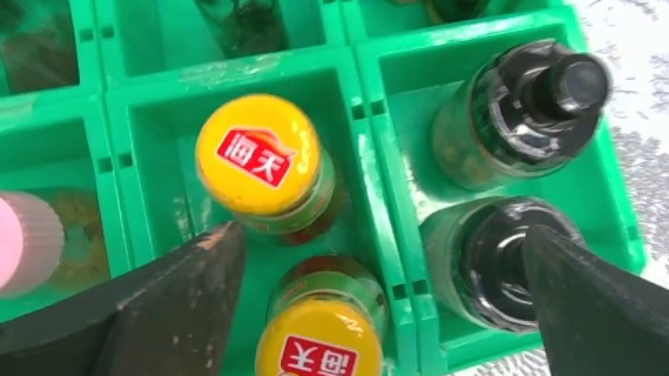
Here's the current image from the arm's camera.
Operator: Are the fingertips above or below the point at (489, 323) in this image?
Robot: Above.
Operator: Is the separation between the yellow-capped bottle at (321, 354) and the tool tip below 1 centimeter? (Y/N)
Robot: N.
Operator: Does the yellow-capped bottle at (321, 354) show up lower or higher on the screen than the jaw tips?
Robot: Lower.
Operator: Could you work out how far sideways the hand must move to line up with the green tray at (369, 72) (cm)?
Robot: 0.9 centimeters left.
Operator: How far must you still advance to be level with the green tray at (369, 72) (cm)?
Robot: About 12.7 centimeters.
